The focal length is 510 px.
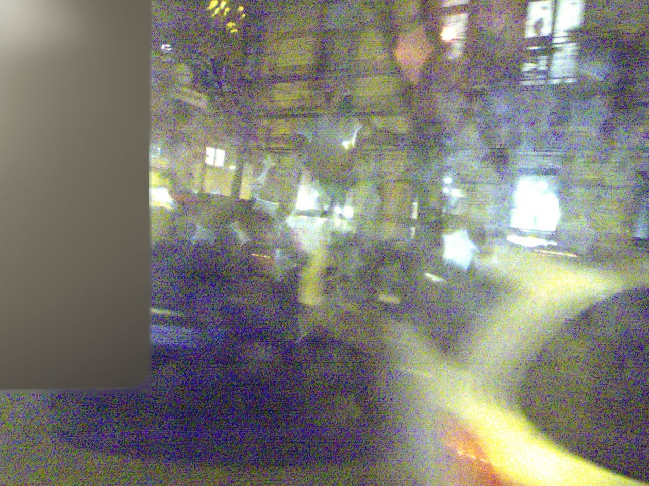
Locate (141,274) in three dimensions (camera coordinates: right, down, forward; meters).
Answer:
(-1.13, 0.19, 3.16)

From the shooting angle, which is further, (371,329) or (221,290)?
(371,329)

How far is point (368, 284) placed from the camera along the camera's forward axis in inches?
328

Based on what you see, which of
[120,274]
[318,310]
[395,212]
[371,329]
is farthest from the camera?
[395,212]

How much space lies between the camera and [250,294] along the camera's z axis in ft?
10.6

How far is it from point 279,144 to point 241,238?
37.9 ft

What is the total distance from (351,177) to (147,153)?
4.26 metres

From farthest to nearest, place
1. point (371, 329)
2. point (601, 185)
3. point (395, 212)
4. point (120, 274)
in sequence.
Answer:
point (395, 212) → point (601, 185) → point (371, 329) → point (120, 274)

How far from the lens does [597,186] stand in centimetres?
1002

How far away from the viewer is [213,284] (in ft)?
10.5

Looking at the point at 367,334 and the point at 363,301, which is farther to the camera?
the point at 363,301

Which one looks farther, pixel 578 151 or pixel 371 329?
pixel 578 151

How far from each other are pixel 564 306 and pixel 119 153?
10486 millimetres

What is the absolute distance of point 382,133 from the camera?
29.6ft

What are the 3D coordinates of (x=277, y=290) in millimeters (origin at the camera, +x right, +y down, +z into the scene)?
(-310, 302, 3372)

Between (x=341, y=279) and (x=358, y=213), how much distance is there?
4534 millimetres

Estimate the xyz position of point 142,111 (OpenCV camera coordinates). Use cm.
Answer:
(-363, -252, 1019)

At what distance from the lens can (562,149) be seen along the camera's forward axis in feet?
31.0

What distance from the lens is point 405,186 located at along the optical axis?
486 inches

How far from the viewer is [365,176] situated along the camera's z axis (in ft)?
42.4

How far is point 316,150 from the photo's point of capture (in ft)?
45.6

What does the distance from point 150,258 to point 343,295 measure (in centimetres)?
575

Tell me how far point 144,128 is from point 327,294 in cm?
515
